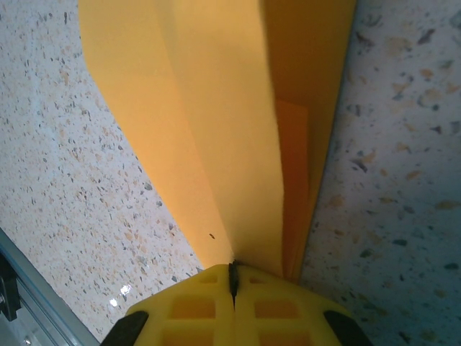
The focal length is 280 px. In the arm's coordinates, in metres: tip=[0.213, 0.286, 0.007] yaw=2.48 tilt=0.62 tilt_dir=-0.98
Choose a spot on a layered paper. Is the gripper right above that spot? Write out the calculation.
Layered paper: at (216, 130)
Where the gripper would land: (239, 277)
Offset right in the image ≈ -0.003 m
Offset up in the image ≈ 0.050 m
Image right, in the arm's axes = (cos(yaw), sin(yaw)) = (cos(2.48), sin(2.48)) = (-0.789, 0.614)
Image up, in the arm's axes = (-sin(yaw), cos(yaw)) = (-0.614, -0.789)
Move = offset right × image right + offset up × image up = -0.003 × (-0.789, 0.614) + 0.050 × (-0.614, -0.789) = (-0.028, -0.041) m
Goal = tip + move = (0.213, 0.286) + (-0.028, -0.041) = (0.185, 0.245) m
Distance to move = √((-0.028)² + (-0.041)²) = 0.050 m
Lined up (within 0.02 m)? 0.050 ≥ 0.02, so no
